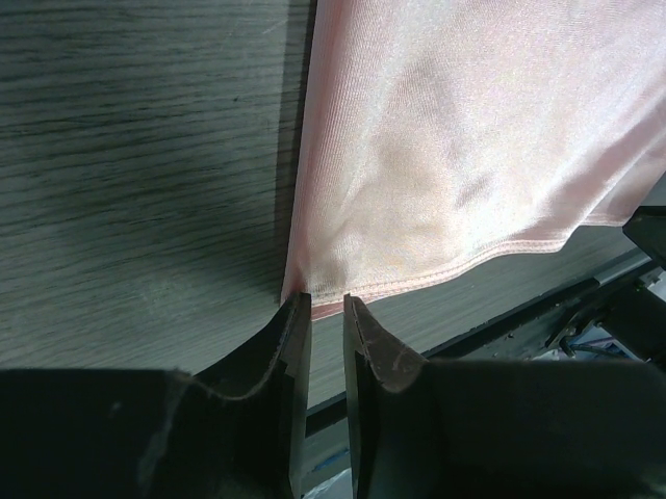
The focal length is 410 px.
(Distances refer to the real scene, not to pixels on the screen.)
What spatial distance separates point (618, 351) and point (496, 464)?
51.9 cm

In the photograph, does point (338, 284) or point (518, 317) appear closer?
point (338, 284)

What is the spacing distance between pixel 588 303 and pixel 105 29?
45.3 cm

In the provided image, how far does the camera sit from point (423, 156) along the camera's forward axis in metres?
0.14

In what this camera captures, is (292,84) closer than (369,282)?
Yes

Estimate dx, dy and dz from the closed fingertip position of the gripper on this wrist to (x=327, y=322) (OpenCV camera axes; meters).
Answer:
(0.000, 0.013, 0.029)

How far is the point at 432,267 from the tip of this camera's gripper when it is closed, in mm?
62

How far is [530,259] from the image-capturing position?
259mm

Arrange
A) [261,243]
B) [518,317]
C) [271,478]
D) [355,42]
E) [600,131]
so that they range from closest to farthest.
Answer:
[271,478] < [355,42] < [261,243] < [600,131] < [518,317]

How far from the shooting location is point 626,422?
0.101 ft

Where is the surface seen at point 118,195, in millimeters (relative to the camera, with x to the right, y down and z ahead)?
(-49, -13, 93)

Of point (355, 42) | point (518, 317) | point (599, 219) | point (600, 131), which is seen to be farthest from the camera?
point (518, 317)

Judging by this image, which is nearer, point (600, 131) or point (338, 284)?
point (338, 284)

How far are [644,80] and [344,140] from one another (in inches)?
6.08

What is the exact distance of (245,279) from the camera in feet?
0.44

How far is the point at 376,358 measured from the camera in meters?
0.08

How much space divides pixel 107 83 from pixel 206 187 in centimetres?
3.3

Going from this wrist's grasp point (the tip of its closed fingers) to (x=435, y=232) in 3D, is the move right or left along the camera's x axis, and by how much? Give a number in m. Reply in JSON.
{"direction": "right", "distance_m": 0.045}

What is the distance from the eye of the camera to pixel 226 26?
0.08 metres

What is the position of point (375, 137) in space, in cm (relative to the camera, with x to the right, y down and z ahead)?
(1.2, -3.3, 12.0)

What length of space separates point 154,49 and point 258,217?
0.171 ft

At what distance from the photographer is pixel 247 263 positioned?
0.13m

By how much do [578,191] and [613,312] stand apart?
0.987 ft

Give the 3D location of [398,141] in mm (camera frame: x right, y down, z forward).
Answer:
(20, -34, 126)

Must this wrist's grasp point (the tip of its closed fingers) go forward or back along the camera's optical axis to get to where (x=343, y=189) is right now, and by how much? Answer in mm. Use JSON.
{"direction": "back", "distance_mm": 24}

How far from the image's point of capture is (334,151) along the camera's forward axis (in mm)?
113

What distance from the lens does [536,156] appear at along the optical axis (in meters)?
0.17
